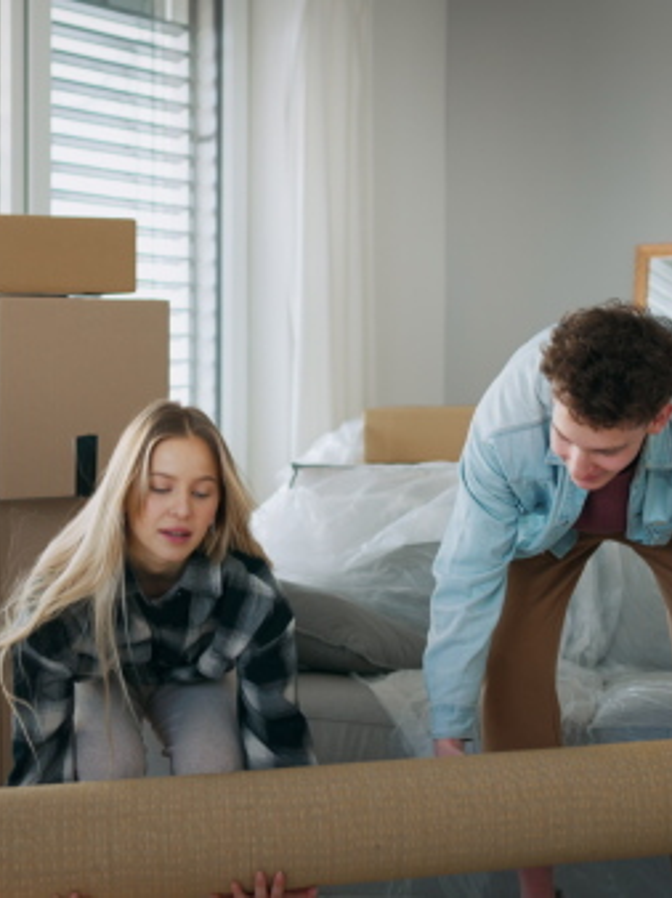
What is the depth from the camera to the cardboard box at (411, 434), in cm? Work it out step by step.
Edge pixels: (363, 435), (467, 433)
Real span across the line of sight ≈ 26.1 cm
Apparent span = √((467 − 363)² + (435 − 433)²) = 104 px
Focal length ≈ 1610 px
Distance = focal length × real span / apparent span = 1610 × 26.1 / 104 = 404.0 cm
